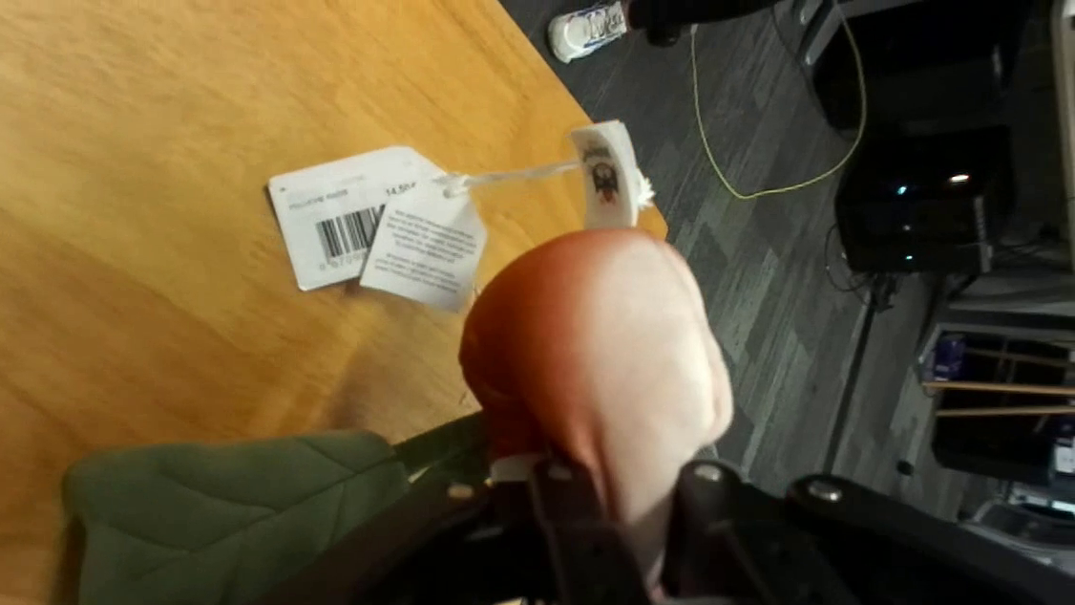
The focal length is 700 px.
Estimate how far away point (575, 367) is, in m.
0.135
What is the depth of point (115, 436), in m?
0.170
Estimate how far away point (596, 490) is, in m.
0.130
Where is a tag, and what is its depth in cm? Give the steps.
Position in the image: (428, 247)
Edges: (412, 298), (444, 185)
Span in the image = √((444 − 412)² + (298 − 185)²) = 117 px
Real span ≈ 3.8 cm
Depth = focal length × real span ÷ span in the image = 700 × 3.8 ÷ 117 = 22.7 cm
